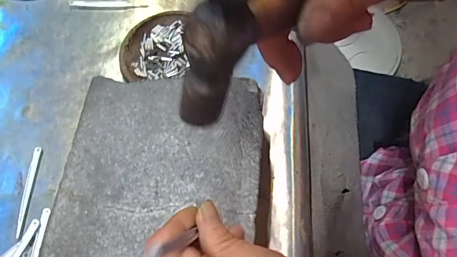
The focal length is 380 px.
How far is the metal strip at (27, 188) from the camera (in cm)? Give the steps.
Edges: (39, 146), (16, 238)
True size ≈ 8.8 cm
Apparent size = √((39 − 16)² + (238 − 146)²) = 95 px
Distance from the camera = focal length × true size ÷ apparent size = 380 × 8.8 ÷ 95 = 35.2 cm
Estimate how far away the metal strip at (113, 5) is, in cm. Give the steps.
Edges: (69, 5), (147, 5)
True size ≈ 9.3 cm
Apparent size = 147 − 69 = 78 px
Distance from the camera = focal length × true size ÷ apparent size = 380 × 9.3 ÷ 78 = 45.3 cm
